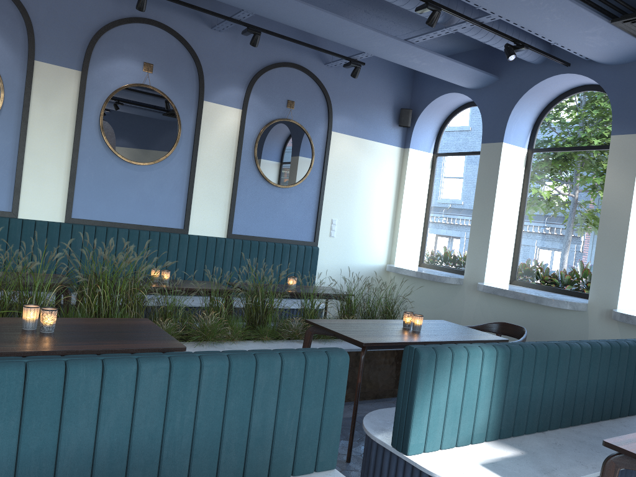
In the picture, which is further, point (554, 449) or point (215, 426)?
point (554, 449)

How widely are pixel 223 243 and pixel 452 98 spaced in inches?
145

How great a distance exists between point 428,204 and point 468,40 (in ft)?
7.79

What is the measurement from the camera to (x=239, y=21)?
19.1 feet

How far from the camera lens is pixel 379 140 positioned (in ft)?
25.2

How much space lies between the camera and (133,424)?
1822 mm

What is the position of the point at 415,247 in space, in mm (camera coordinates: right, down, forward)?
(1431, 133, 8108)

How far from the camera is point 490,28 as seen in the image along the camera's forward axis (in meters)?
5.16

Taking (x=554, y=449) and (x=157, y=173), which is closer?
(x=554, y=449)

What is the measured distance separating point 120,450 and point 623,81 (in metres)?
5.57

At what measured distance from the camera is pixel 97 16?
5559mm

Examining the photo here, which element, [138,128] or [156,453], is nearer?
[156,453]

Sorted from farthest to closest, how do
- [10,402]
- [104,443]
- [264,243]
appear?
[264,243] > [104,443] > [10,402]

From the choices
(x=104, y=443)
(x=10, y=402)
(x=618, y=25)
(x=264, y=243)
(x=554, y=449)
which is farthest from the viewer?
(x=264, y=243)

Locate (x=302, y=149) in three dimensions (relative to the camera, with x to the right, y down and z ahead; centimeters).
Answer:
(-19, -113, 701)

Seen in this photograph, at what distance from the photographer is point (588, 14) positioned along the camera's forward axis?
4.54m

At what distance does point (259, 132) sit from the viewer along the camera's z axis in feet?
21.8

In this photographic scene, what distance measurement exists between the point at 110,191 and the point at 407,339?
12.0 feet

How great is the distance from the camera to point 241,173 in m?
6.59

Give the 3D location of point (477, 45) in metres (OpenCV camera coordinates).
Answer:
(1.98, -2.41, 6.85)

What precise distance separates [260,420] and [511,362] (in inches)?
58.2

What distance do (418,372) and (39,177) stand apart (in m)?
4.47

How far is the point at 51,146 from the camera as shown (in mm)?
5443
